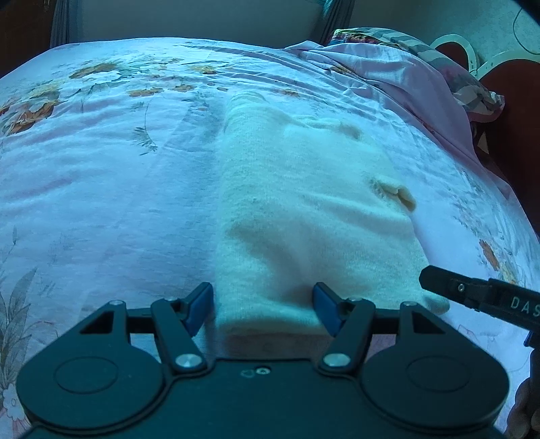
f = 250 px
Question: Judging from the image, how far is the point at 348,105 from the point at 81,151, in centimeters? Format: JSON
Answer: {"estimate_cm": 50.9}

Question: does the camera sit more than 6 cm from the point at 80,295
Format: JSON
Answer: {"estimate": true}

Question: How far away from the viewer does the point at 218,63 sit, in centimeters? Format: JSON
Answer: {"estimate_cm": 51.6}

